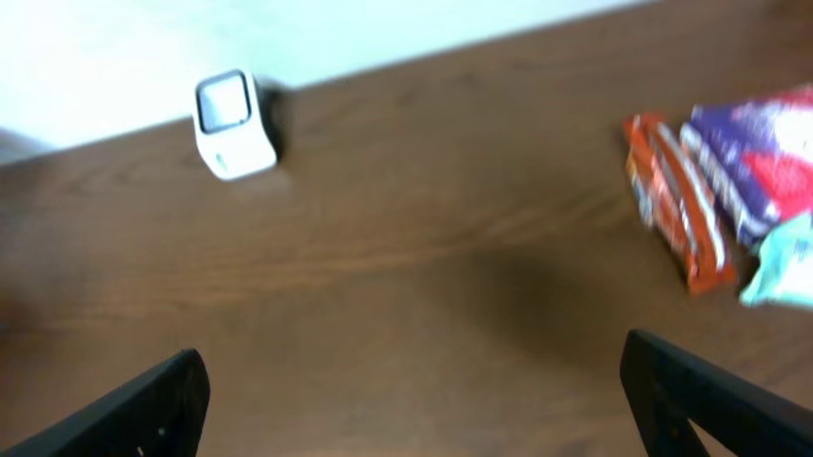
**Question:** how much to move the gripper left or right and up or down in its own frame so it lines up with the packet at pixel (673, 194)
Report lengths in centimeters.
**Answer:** Right 23.9 cm, down 5.4 cm

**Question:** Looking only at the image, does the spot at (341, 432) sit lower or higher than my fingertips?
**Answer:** Lower

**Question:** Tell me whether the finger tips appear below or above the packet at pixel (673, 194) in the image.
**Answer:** Below

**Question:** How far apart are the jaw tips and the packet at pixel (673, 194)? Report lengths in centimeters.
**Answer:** Around 36.5 cm

